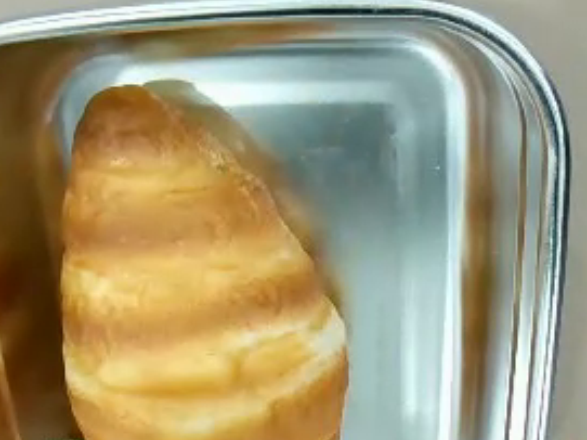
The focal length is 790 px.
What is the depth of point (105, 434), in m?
0.17
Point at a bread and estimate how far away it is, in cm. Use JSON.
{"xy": [198, 334], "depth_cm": 16.7}
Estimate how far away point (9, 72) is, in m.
0.16
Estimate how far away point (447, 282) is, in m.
0.20
